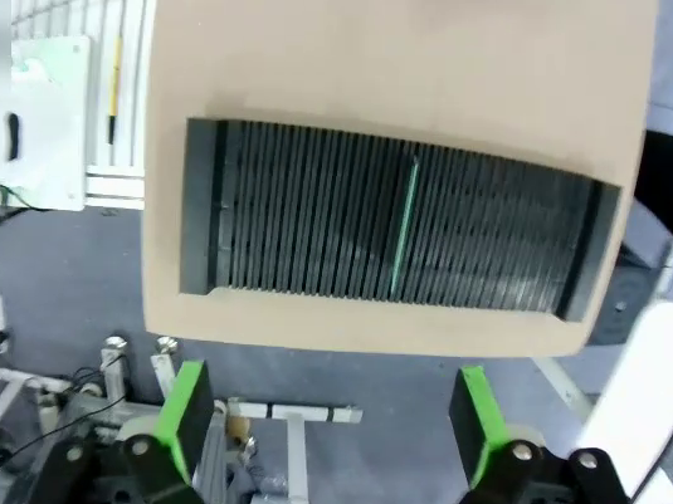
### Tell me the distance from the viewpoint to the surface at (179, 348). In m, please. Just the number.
1.530

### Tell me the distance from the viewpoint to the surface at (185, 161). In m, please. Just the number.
0.400

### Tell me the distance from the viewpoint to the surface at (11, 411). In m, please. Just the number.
1.570

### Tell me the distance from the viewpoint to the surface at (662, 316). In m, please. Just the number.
0.603

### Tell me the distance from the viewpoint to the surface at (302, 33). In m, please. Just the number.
0.412

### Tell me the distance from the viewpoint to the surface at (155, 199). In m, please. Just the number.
0.453

